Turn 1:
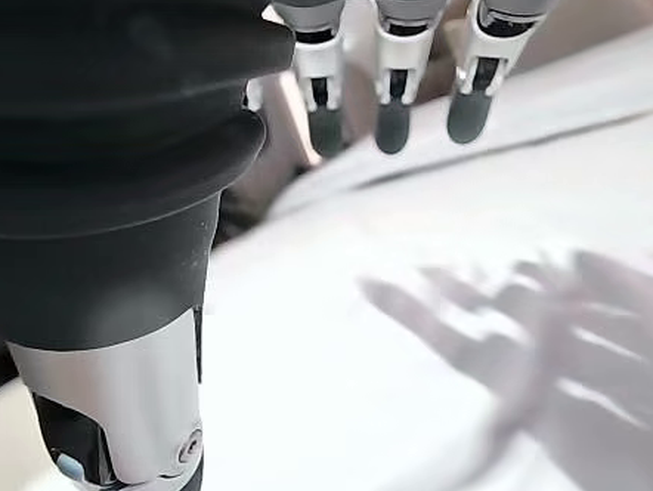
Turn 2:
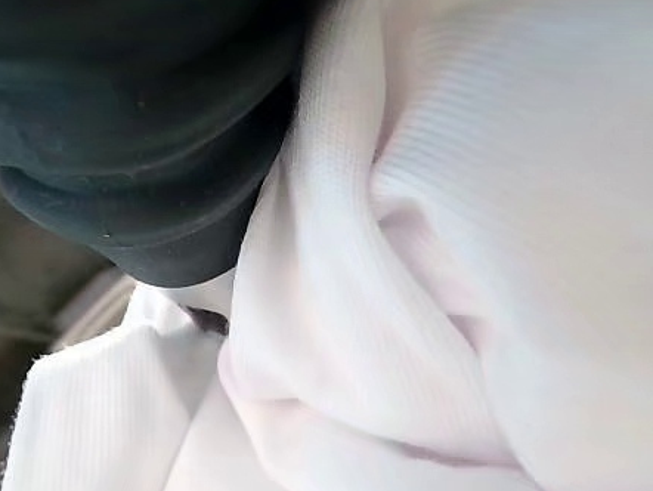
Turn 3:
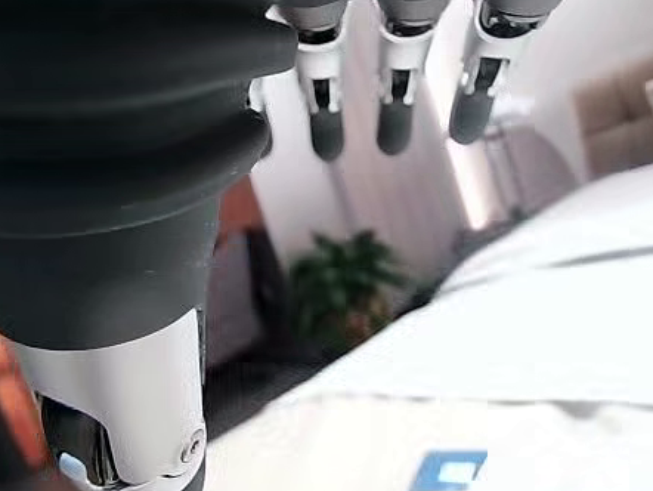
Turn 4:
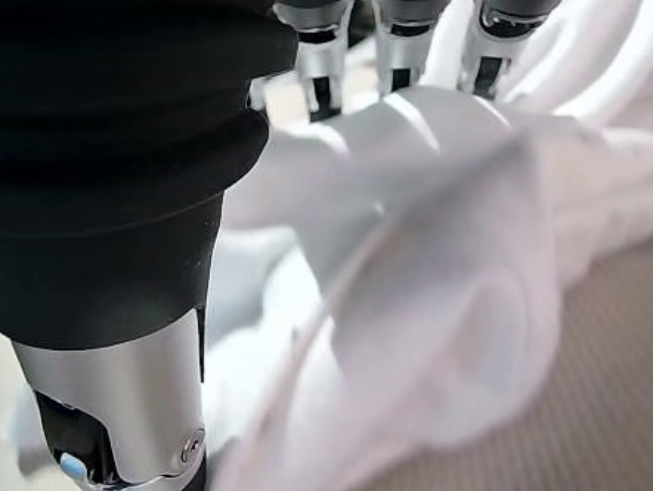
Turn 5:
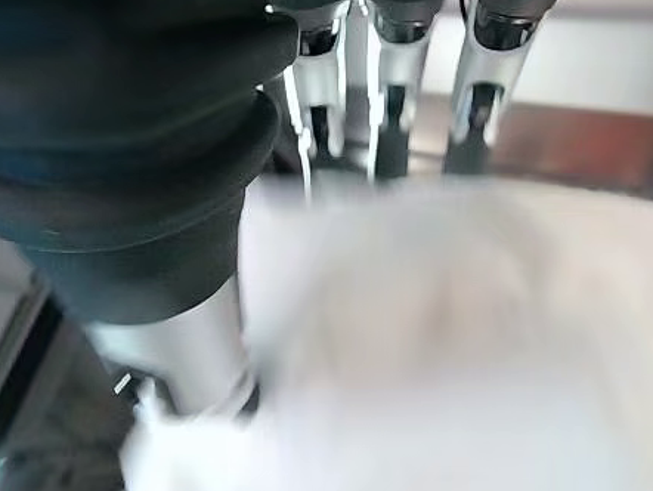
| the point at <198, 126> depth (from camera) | 61mm |
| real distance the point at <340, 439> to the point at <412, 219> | 80mm |
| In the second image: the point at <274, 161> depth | 68mm |
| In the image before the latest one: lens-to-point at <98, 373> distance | 64mm |
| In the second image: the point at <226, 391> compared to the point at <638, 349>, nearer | the point at <638, 349> |
